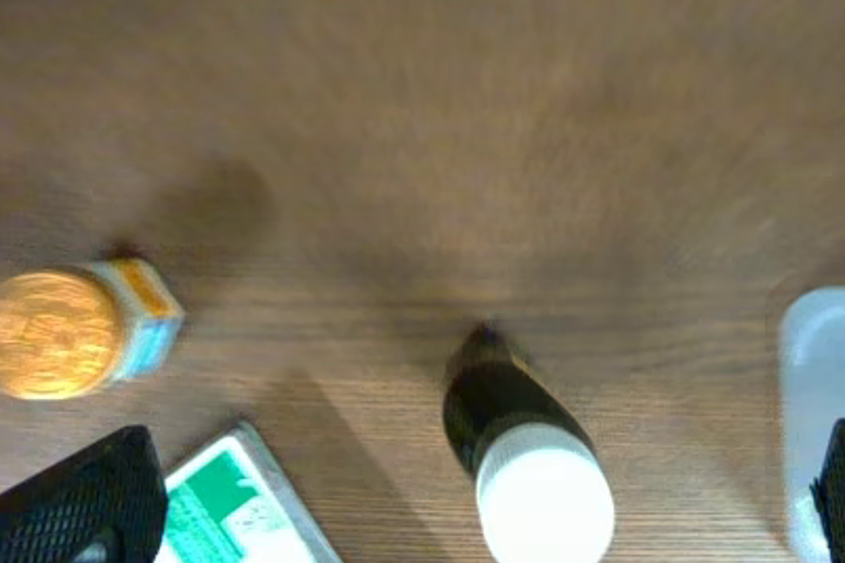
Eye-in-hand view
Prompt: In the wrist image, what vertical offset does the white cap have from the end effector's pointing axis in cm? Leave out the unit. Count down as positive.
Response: 4.9

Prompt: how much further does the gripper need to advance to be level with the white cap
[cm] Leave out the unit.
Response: 3.7

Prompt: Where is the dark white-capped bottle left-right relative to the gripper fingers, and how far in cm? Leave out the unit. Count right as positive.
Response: 0.6

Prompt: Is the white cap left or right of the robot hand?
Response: right

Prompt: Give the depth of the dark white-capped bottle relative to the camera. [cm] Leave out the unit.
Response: 15.6

